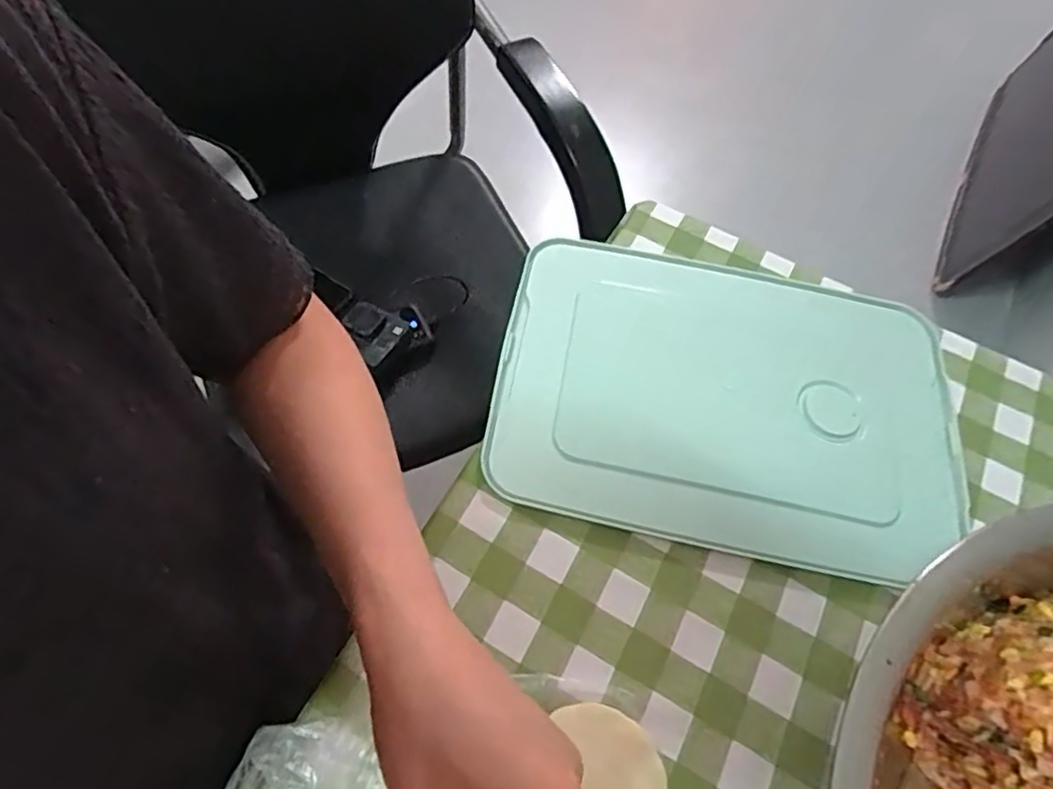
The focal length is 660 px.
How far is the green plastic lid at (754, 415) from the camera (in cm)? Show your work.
Edges: (495, 375), (966, 477)
Actual size ≈ 32.9 cm
Size in pixels = √((966 − 495)² + (477 − 375)²) = 482 px
Distance = focal length × actual size ÷ size in pixels = 660 × 32.9 ÷ 482 = 45.0 cm
